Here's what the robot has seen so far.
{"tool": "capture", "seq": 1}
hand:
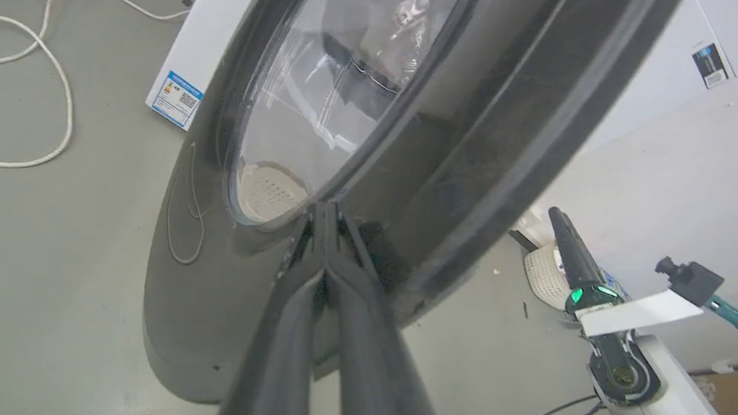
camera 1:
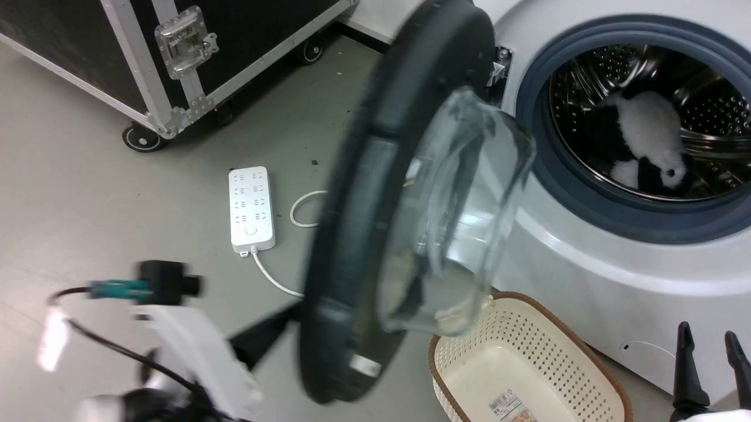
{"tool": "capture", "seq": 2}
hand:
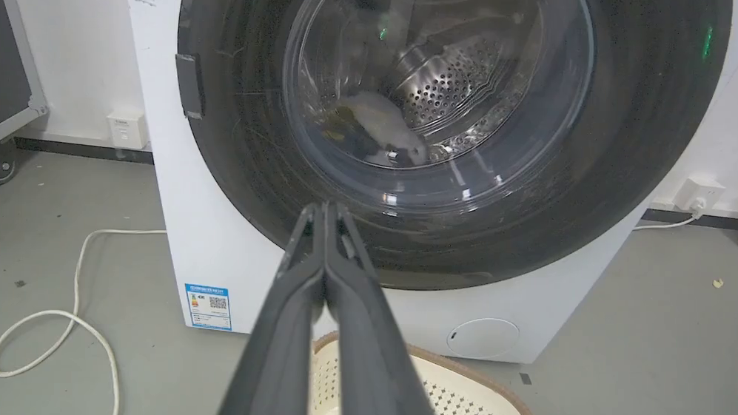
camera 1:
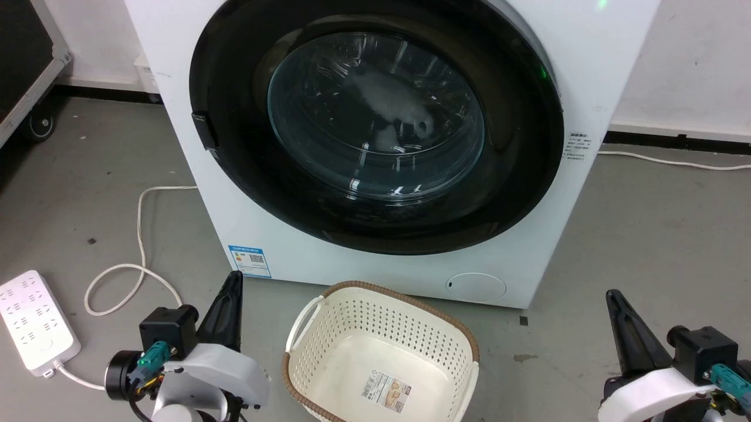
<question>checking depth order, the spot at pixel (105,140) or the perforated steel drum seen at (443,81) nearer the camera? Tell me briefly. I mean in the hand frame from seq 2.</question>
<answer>The perforated steel drum seen at (443,81) is nearer.</answer>
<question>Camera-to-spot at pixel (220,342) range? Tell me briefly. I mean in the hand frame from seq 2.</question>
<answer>It's roughly 622 millimetres from the lens.</answer>
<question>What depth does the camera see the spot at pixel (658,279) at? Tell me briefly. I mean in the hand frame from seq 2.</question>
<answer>Roughly 957 millimetres.</answer>
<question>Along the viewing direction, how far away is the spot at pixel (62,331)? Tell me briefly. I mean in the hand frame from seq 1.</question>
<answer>About 460 millimetres from the camera.</answer>
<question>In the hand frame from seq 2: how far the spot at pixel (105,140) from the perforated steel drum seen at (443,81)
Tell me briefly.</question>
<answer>About 1052 millimetres.</answer>
